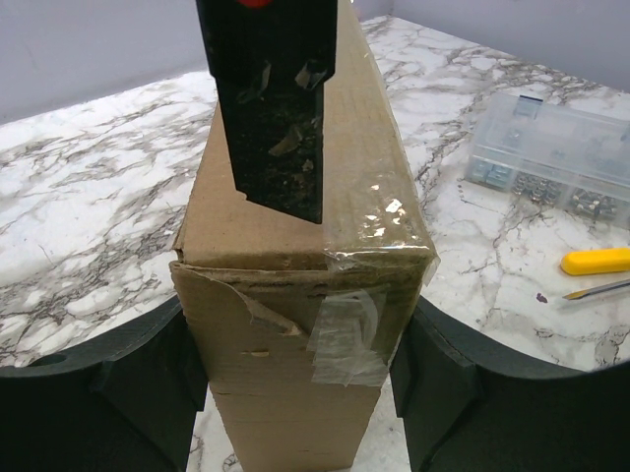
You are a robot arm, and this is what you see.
the surface at (47, 252) camera distance = 32.9 centimetres
the surface at (616, 332) camera distance = 28.4 centimetres
the surface at (69, 159) camera distance = 42.6 centimetres
the surface at (372, 399) camera distance = 13.2 centimetres
